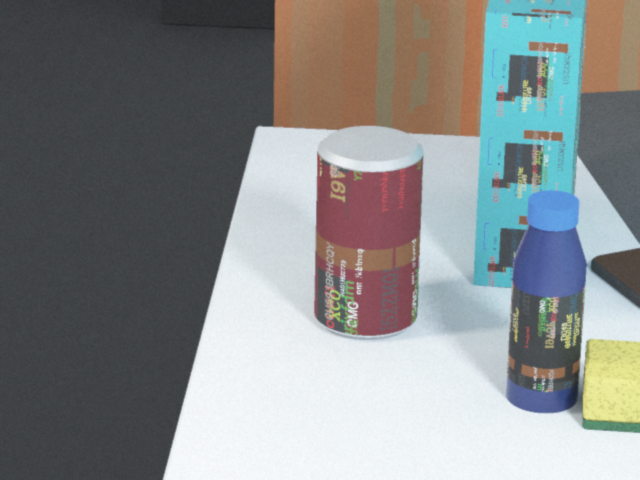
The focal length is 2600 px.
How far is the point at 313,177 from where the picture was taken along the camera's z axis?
1.88 metres

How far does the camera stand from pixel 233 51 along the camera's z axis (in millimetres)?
4174

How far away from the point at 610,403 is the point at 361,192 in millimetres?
202

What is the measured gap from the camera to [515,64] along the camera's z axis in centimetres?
164.7

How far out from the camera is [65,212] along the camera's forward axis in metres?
3.59

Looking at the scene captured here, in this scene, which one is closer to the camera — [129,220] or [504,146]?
[504,146]

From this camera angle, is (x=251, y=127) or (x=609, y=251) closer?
(x=609, y=251)

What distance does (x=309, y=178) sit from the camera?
1.87 m

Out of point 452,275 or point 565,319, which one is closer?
point 565,319

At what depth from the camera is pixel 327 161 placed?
1.60 metres

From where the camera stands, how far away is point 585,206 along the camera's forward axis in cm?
183.7

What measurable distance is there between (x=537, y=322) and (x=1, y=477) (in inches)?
58.59

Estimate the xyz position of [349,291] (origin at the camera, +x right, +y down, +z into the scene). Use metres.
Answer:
(0.018, 0.032, 1.623)

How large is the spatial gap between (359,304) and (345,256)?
1.30 inches

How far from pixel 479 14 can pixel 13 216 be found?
4.922ft

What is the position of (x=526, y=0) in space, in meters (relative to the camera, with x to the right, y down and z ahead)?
(0.132, -0.153, 1.658)

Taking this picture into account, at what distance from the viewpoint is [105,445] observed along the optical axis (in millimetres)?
2993

